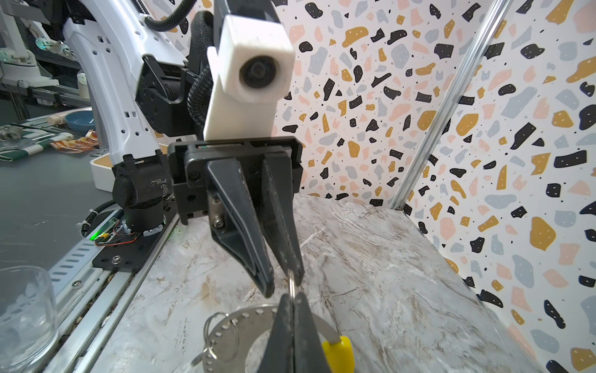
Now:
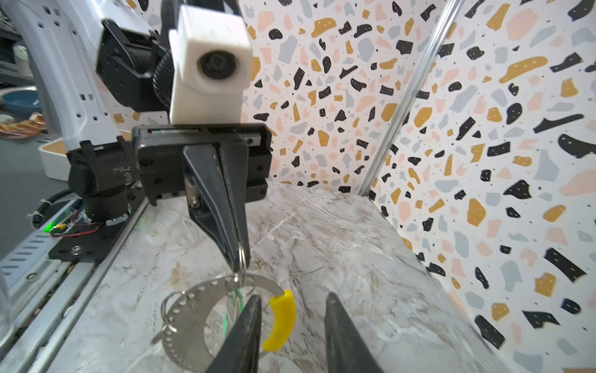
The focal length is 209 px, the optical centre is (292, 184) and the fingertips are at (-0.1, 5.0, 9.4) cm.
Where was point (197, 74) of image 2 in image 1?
[239, 83]
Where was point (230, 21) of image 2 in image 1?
[272, 28]
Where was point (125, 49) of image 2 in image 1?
[160, 81]
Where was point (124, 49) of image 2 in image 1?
[159, 81]
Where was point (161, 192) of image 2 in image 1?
[193, 210]
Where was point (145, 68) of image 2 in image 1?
[176, 96]
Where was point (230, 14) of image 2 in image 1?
[271, 22]
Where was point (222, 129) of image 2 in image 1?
[256, 142]
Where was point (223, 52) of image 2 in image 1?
[266, 58]
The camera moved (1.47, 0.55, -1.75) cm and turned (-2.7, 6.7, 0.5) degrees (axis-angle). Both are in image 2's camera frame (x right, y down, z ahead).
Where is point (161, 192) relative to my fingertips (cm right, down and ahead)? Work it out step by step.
In image 1: (193, 210)
Lens distortion: small, but non-square pixels can throw off triangulation
Estimated depth ≈ 16.4 cm
Right of the camera = (x - centre x) × depth / focal length = (161 - 292) × 16.4 / 209 = -10.3 cm
Down from the camera = (y - centre y) × depth / focal length = (192 - 184) × 16.4 / 209 = 0.6 cm
From the fingertips = (right, down, depth) - fingertips = (-10.3, 0.6, 16.4) - (-0.1, 5.0, 9.4) = (-10.2, -4.4, 7.0) cm
Would the fingertips close on that exact spot? no
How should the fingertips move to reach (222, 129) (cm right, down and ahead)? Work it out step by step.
In image 1: (256, 142)
Lens distortion: small
With the camera's turn undone = (256, 142) rotated by (2.7, -6.7, -0.5) degrees = (229, 131)
Parallax in x = 229 - 222 = 7 px, too small to triangulate
Estimated depth ≈ 16.8 cm
Right of the camera ≈ -5.7 cm
Down from the camera ≈ -4.1 cm
From the fingertips = (right, down, depth) - fingertips = (-5.7, -4.1, 16.8) - (-0.1, 5.0, 9.4) = (-5.6, -9.1, 7.4) cm
Would the fingertips close on that exact spot? no
